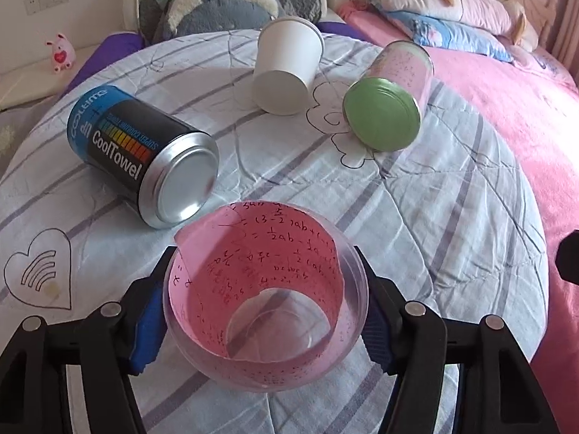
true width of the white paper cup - 5.7 cm
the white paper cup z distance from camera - 23.4 cm
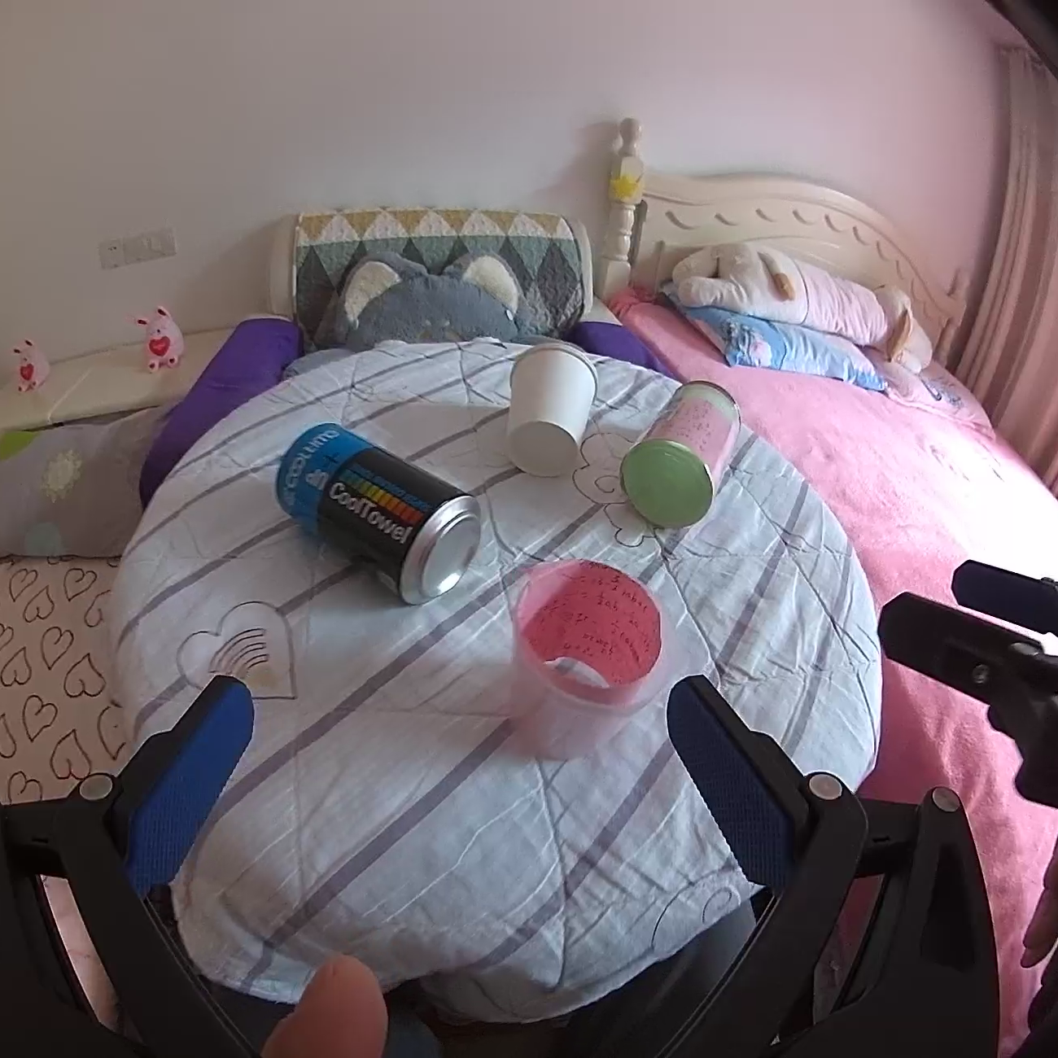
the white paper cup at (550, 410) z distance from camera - 34.0 cm
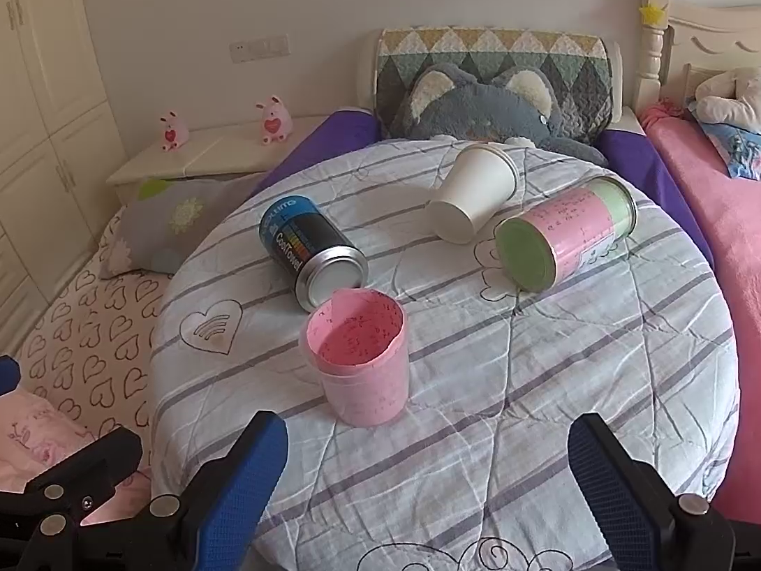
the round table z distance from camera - 27.3 cm
